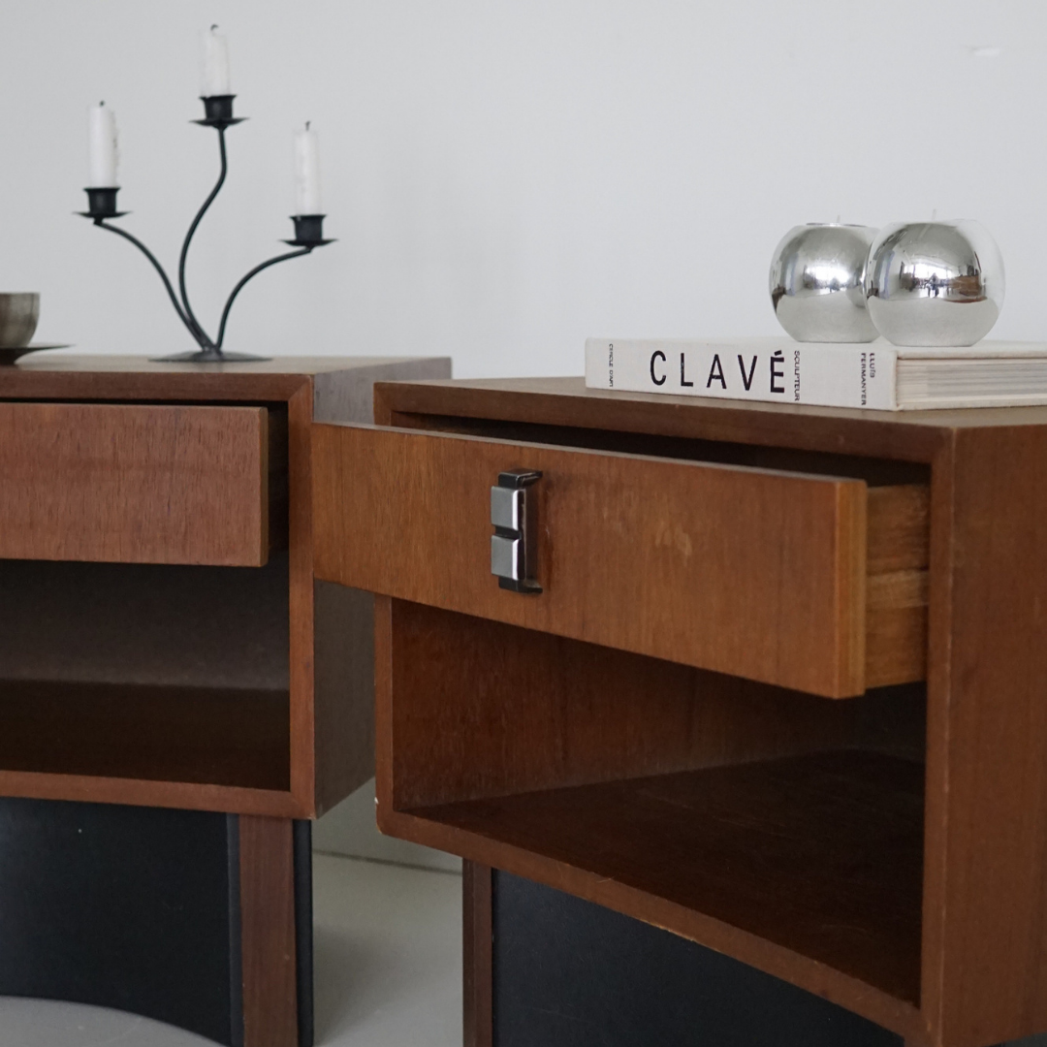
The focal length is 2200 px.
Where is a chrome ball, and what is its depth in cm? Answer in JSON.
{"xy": [934, 283], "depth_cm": 125.8}
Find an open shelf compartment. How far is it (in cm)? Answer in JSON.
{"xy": [669, 797], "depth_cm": 149.0}
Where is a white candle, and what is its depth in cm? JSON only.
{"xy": [306, 173], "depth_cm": 180.2}
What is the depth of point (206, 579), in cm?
201.3
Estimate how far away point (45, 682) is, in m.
2.023
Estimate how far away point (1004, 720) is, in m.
1.141
